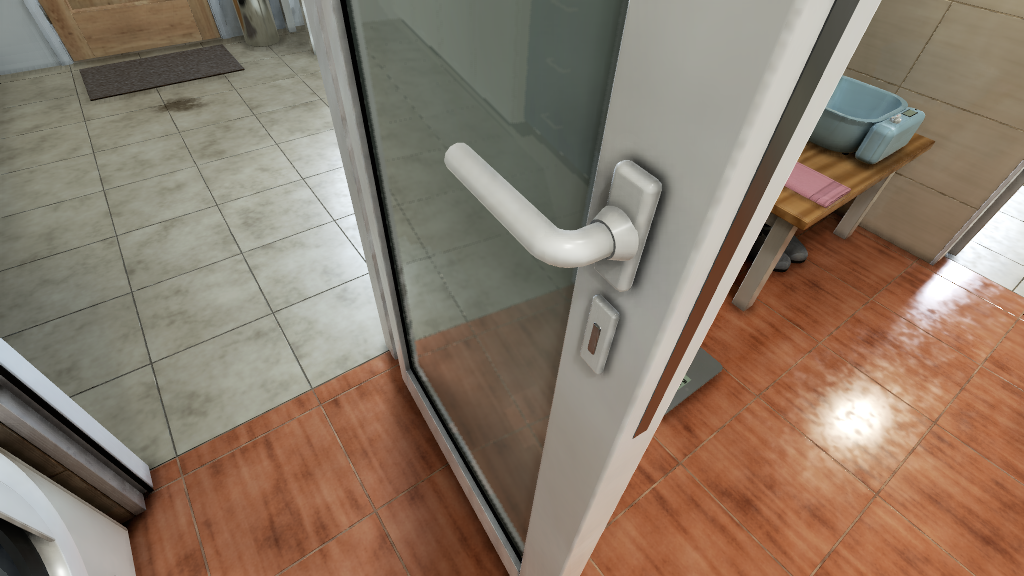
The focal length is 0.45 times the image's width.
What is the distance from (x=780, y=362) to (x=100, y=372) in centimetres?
197.4

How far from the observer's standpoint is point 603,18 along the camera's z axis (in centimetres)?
27.0

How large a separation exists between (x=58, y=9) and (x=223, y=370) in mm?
2655

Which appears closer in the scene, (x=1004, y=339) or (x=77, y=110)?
(x=1004, y=339)

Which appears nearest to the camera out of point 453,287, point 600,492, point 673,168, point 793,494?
point 673,168

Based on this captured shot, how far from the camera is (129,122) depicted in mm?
2314

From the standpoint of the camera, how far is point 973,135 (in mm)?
1580

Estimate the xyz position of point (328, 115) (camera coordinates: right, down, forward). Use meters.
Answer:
(-0.928, -0.872, 2.443)

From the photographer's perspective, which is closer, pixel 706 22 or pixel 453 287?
pixel 706 22

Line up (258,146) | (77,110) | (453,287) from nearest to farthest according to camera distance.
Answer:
1. (453,287)
2. (258,146)
3. (77,110)

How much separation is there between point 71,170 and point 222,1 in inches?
63.00

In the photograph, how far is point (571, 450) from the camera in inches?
19.11

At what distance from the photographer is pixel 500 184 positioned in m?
0.29

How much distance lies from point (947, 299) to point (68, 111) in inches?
152.14

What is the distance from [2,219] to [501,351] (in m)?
2.23

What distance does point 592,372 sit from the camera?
389mm

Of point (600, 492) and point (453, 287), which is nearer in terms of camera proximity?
point (600, 492)

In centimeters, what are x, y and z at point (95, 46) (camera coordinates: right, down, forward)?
(-238.2, -138.1, 276.4)

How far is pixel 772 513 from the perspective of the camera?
3.800 ft

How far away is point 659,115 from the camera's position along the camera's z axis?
9.29 inches

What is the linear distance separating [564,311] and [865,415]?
136.4 centimetres

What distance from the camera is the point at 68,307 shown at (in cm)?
151.0

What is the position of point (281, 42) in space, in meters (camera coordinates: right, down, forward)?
(-1.474, -1.570, 3.091)
